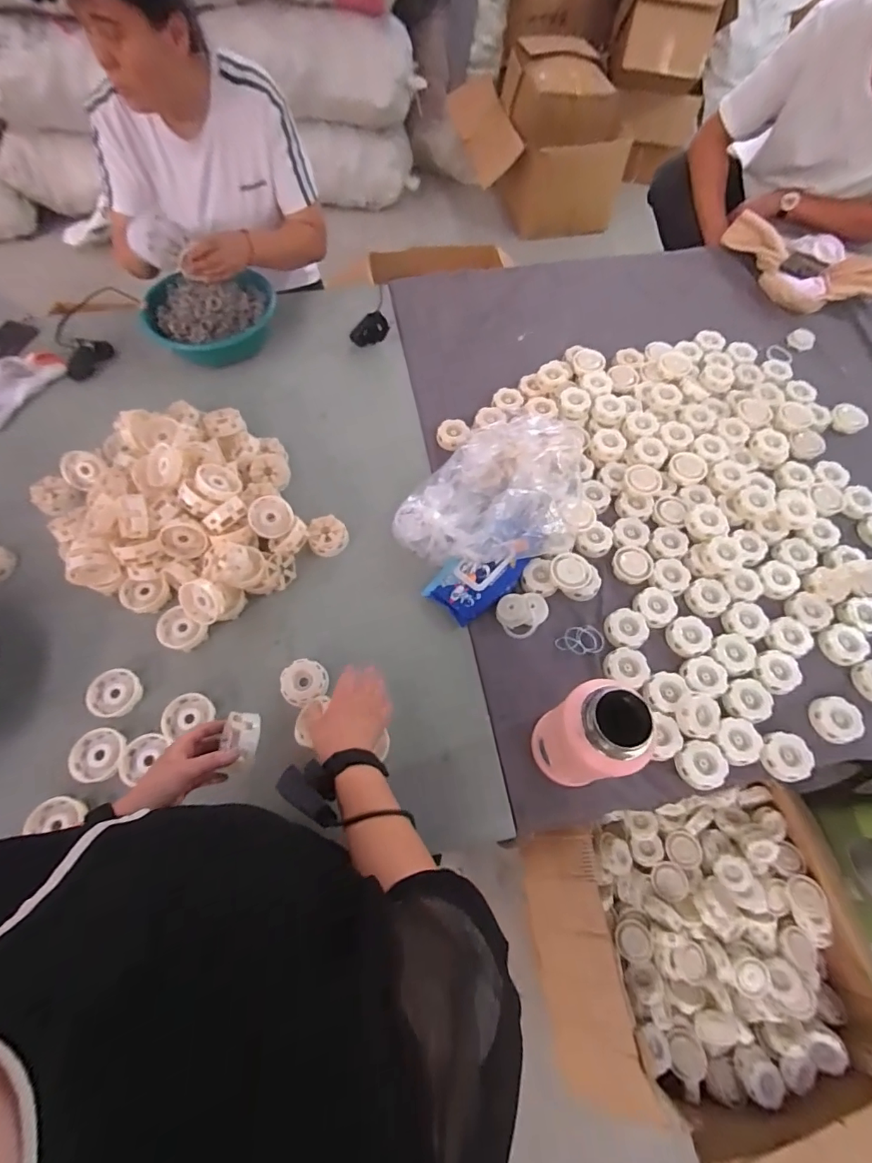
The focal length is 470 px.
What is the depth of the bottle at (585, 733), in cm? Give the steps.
Opposite edges: (531, 734), (654, 734)
Actual size ≈ 14.4 cm
Size in pixels = 654 - 531 = 123 px
Depth = focal length * actual size / size in pixels = 470 * 14.4 / 123 = 55.0 cm
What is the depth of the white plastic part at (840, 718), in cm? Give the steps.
Opposite edges: (808, 720), (863, 720)
Actual size ≈ 7.9 cm
Size in pixels = 863 - 808 = 55 px
Depth = focal length * actual size / size in pixels = 470 * 7.9 / 55 = 67.5 cm
